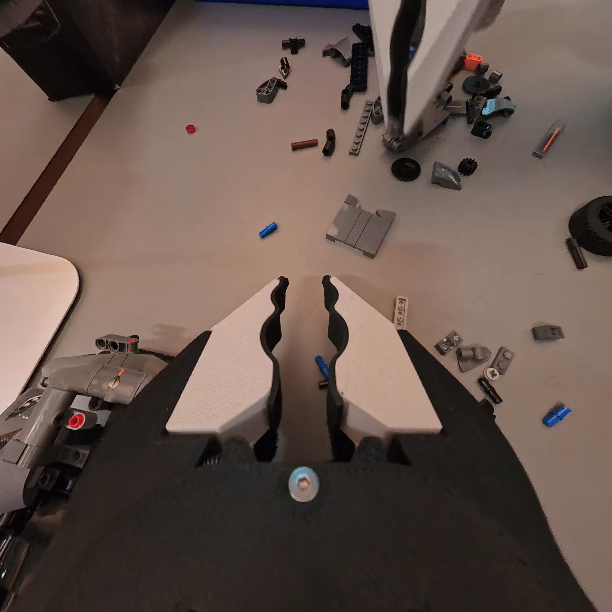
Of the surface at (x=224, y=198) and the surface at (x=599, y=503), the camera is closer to the surface at (x=599, y=503).
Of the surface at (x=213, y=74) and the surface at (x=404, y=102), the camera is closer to the surface at (x=404, y=102).
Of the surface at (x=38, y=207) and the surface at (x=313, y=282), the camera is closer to the surface at (x=313, y=282).
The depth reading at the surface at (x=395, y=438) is six centimetres.
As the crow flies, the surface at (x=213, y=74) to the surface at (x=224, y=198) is sixteen centimetres.
